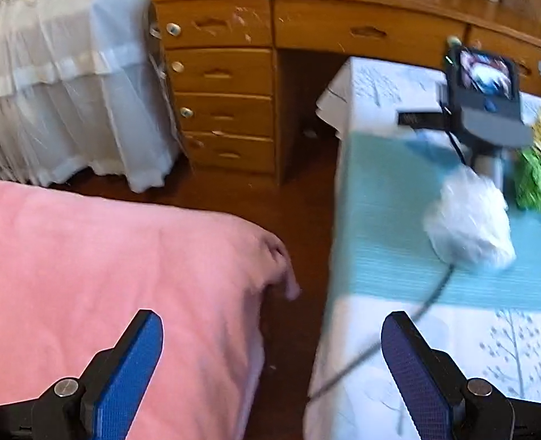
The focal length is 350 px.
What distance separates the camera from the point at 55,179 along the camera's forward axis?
4.273 feet

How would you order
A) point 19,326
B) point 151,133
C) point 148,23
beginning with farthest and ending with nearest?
point 151,133, point 148,23, point 19,326

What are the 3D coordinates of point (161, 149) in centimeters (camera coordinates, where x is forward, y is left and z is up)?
(128.2, 42.2, 27.6)

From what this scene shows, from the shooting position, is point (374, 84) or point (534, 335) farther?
point (374, 84)

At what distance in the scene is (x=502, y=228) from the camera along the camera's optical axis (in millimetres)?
272

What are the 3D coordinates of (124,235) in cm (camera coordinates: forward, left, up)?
(53.7, 24.2, -2.5)

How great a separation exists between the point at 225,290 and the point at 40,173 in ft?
4.139

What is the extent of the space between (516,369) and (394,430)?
0.457 feet

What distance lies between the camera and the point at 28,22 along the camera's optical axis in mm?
804

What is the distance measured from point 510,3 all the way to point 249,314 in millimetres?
1341

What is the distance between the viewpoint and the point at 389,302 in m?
0.308

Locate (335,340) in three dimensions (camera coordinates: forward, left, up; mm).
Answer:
(289, -58, -106)

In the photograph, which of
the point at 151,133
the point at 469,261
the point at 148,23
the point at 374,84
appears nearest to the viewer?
the point at 469,261

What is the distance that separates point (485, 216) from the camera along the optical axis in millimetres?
269

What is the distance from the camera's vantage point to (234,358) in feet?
1.416

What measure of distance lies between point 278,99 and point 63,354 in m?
0.938

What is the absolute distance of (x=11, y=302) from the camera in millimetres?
453

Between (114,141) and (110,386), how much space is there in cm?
128.3

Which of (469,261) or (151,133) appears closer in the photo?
(469,261)

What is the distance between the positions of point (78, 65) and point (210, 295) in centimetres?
93.1

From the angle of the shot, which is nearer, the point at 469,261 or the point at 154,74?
the point at 469,261

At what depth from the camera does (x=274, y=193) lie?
1.330 m

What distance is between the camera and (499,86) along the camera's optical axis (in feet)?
1.048
